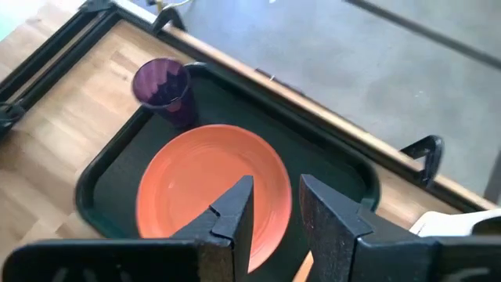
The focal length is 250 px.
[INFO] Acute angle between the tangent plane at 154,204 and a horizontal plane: 42°
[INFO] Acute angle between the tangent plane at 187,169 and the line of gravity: 83°
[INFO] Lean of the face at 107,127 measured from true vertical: 90°
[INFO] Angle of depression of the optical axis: 72°
